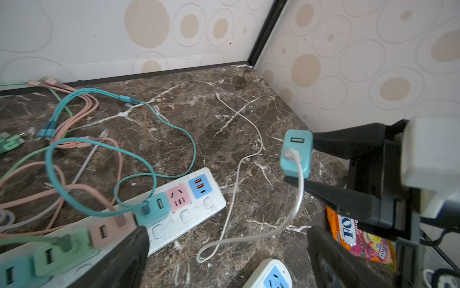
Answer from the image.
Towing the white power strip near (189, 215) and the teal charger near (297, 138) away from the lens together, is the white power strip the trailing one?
No.
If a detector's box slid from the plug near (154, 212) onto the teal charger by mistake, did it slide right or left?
Right.
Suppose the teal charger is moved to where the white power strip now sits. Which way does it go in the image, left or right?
Left.
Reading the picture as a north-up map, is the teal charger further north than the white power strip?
Yes.
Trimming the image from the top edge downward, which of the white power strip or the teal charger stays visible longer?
The white power strip.
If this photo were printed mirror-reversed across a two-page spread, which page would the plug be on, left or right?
Right.
